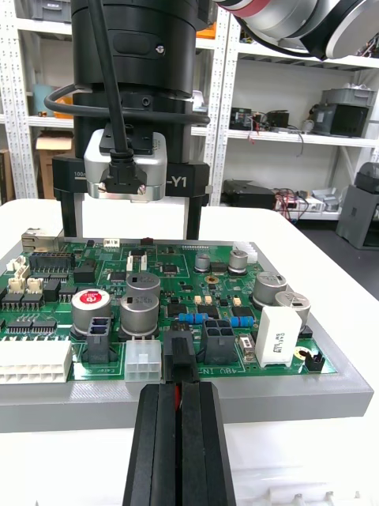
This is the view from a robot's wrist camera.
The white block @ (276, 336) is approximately 0.6 inches in width.
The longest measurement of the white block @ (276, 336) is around 1.0 inches.
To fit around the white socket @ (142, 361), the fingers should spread 0.6 inches.
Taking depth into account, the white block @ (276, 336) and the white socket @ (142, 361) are 2.2 inches apart.
